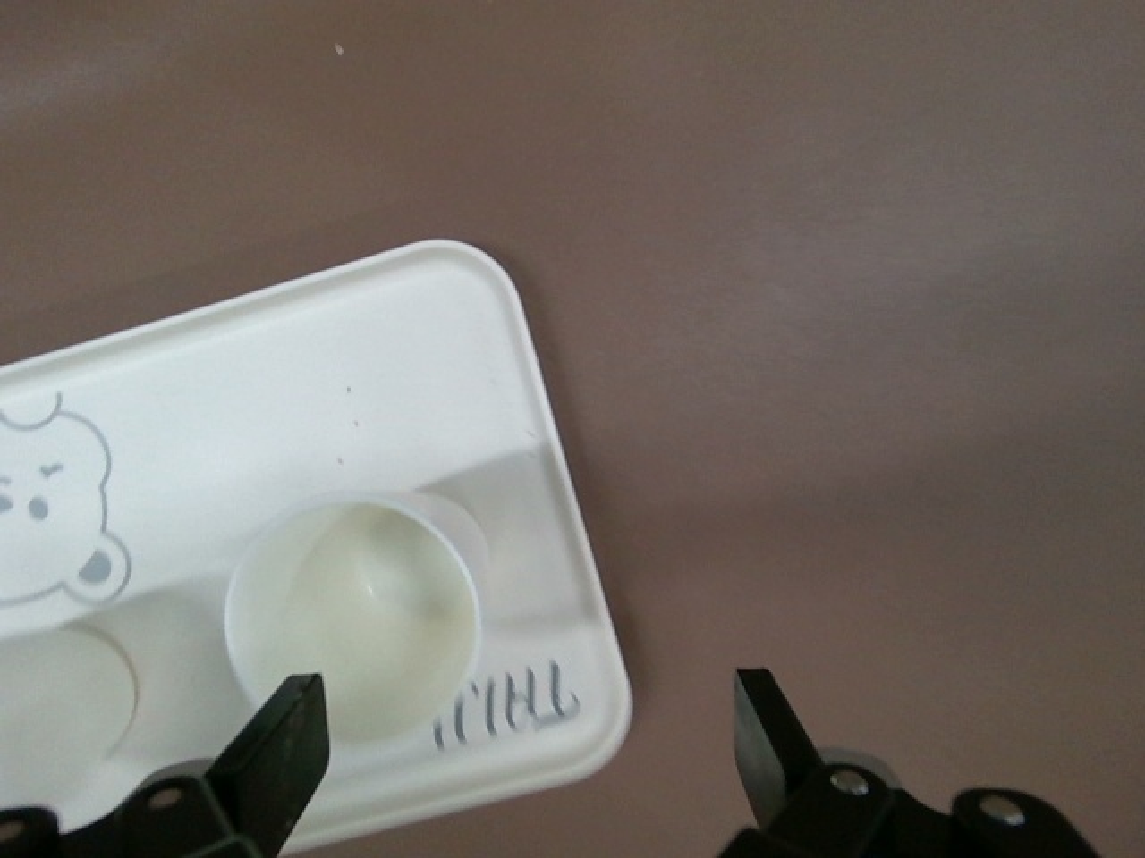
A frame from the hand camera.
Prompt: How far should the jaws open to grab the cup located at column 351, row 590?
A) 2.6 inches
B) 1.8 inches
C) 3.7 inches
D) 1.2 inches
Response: C

